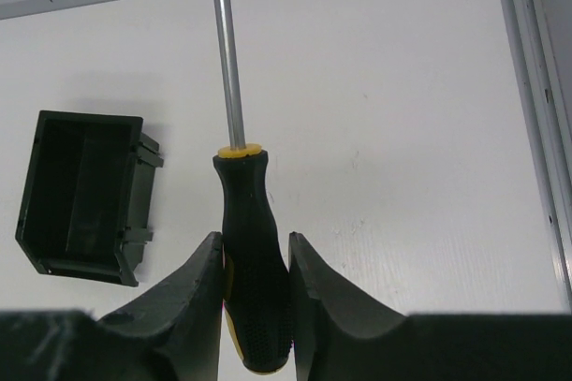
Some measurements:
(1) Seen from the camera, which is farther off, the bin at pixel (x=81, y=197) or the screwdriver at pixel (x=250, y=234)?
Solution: bin
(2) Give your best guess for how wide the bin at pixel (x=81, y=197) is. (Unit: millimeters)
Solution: 128
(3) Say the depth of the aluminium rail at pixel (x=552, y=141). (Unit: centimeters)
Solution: 46
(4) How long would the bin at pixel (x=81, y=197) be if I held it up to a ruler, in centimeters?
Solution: 18
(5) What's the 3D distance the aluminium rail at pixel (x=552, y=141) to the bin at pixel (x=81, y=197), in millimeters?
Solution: 564
